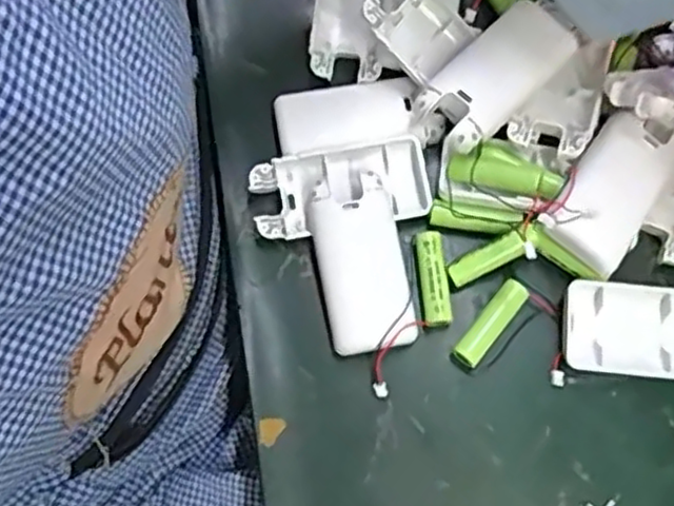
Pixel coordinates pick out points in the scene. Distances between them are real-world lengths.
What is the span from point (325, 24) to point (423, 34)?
0.203 ft

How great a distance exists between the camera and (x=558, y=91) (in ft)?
1.328

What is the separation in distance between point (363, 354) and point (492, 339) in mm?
67

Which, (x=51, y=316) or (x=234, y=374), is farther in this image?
(x=234, y=374)

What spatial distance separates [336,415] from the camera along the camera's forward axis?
14.44 inches

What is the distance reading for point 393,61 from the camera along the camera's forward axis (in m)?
0.413

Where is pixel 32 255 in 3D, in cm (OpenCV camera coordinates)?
(-10.2, 0.1, 24.2)

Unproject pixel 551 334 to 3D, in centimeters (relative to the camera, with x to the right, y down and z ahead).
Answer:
(11.2, 4.3, 37.5)

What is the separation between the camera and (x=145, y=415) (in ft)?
1.264

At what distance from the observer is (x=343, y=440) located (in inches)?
14.32

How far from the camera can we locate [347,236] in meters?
0.375

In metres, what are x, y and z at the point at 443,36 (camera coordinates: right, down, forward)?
(0.060, -0.122, 0.405)

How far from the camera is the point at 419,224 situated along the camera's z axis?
1.283 feet

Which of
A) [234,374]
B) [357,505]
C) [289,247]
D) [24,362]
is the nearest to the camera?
[24,362]

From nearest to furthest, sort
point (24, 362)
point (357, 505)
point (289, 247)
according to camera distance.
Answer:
point (24, 362) → point (357, 505) → point (289, 247)

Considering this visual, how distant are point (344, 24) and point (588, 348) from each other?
0.758ft

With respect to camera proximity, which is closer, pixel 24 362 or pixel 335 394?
pixel 24 362

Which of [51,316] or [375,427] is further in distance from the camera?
[375,427]

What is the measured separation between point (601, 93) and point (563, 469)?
196mm

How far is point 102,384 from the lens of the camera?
1.064 ft

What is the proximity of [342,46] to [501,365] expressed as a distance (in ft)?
0.675

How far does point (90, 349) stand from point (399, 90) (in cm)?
22.3

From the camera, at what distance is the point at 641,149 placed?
37.7cm
